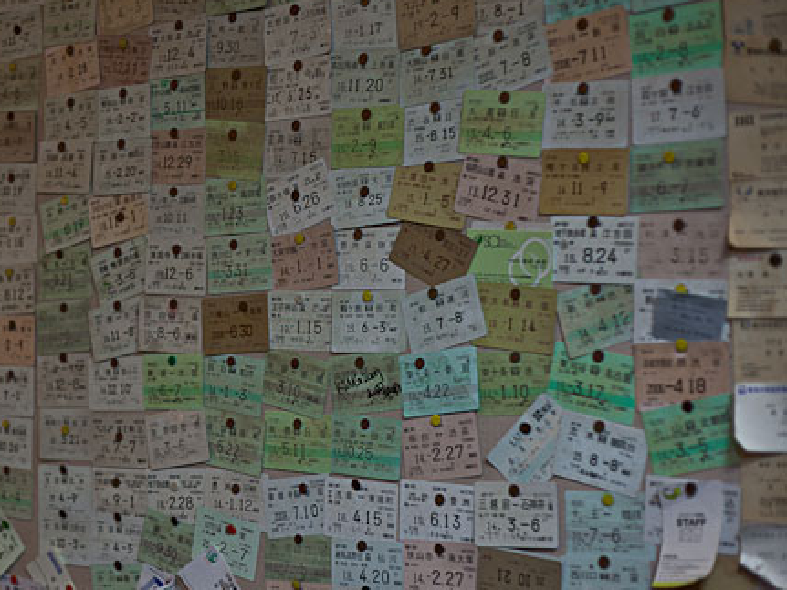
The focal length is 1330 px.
**Question:** What's the z-distance of the cardboard ticket located at <680, 373> from the camera? Answer in a sentence.
**Answer:** The cardboard ticket located at <680, 373> sits about 118.9cm away.

**Question:** length the cardboard ticket located at <680, 373> please
Answer in a sentence.
**Answer:** It comes to about 8.4cm.

